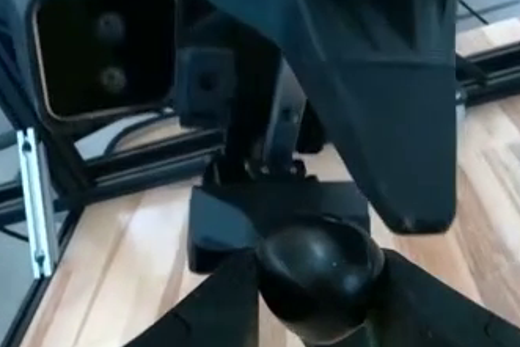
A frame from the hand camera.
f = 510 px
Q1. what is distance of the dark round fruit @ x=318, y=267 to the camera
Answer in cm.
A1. It's roughly 9.1 cm from the lens.

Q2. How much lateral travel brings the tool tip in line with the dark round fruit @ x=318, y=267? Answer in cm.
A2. Looks like 0.2 cm left.

